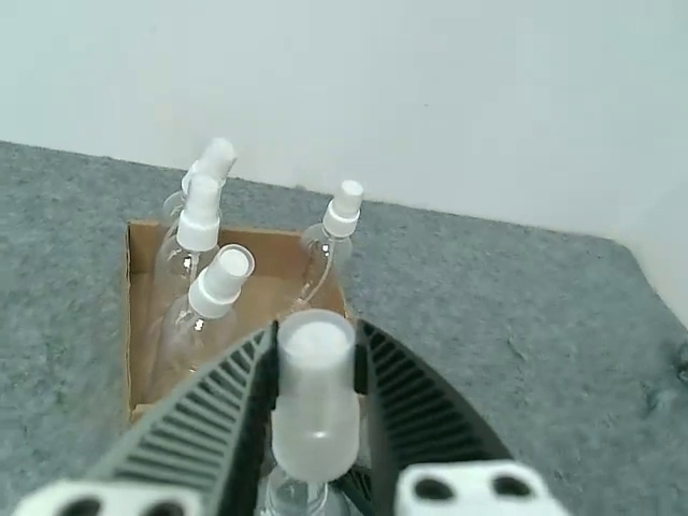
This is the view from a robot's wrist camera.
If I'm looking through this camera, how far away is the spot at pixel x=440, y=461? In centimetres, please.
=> Close to 8.1 cm.
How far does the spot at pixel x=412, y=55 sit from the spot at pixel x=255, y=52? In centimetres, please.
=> approx 15.8 cm
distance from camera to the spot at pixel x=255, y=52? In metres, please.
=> Roughly 0.480 m from the viewpoint.
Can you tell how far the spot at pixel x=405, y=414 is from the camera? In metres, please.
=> It's 0.094 m away.
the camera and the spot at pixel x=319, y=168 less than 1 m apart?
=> yes
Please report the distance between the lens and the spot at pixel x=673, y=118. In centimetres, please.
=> I'd say 61.9 cm.
